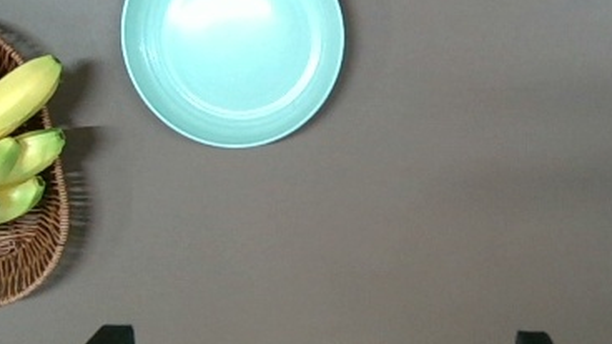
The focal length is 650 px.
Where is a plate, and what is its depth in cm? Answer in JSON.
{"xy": [233, 34], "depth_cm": 58.6}
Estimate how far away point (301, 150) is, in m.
0.608
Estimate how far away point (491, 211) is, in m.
0.615
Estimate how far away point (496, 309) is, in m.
0.631
